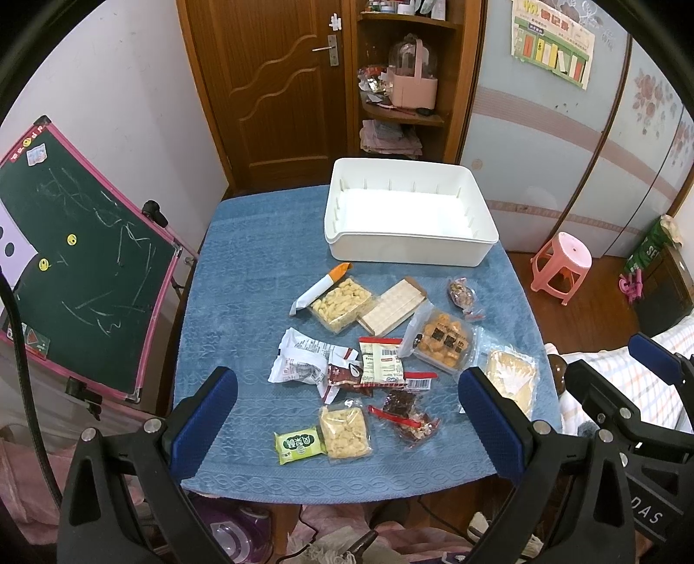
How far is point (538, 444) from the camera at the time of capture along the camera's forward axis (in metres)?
0.052

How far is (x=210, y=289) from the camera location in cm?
53.5

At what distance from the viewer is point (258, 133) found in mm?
1430

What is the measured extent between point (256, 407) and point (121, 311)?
1.417 feet

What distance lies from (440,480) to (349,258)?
443mm

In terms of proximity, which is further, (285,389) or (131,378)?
(131,378)

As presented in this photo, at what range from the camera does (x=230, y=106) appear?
48.63 inches

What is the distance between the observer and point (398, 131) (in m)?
1.190

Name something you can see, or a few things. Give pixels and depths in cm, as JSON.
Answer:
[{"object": "small green foil packet", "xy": [299, 446], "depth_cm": 32.5}, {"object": "white-and-red labelled sachet", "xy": [381, 362], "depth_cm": 40.0}, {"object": "crumpled white wrapper", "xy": [299, 360], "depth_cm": 36.9}, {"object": "white rectangular plastic bin", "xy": [409, 213], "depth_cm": 63.5}, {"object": "blue towel-covered table", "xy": [242, 277], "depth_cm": 55.5}]

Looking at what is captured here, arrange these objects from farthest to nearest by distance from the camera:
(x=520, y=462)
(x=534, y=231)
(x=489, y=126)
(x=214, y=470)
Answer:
(x=534, y=231)
(x=489, y=126)
(x=214, y=470)
(x=520, y=462)

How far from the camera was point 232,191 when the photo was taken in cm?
163.2

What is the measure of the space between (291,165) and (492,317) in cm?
163.6

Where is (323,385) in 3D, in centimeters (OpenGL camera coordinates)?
(-3.1, -13.3, -37.5)

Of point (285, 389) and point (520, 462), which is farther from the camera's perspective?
point (285, 389)

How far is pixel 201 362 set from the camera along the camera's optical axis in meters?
0.434

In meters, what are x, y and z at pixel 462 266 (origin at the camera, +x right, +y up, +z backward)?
(0.258, 0.061, -0.549)

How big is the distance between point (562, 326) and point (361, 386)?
4.722 ft

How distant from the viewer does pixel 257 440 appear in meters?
0.347
